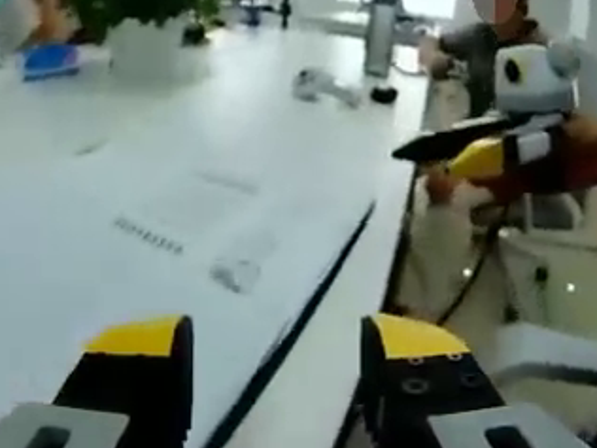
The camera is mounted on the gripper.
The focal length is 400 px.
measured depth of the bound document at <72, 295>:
22.3 cm
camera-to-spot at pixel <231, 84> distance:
73.6 cm
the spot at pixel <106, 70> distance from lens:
77.2 cm
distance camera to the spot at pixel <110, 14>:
58.7 cm
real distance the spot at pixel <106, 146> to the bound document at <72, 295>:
24.7 cm
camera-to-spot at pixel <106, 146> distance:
41.5 cm
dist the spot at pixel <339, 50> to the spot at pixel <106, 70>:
84.4 cm
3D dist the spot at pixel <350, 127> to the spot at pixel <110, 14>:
47.3 cm
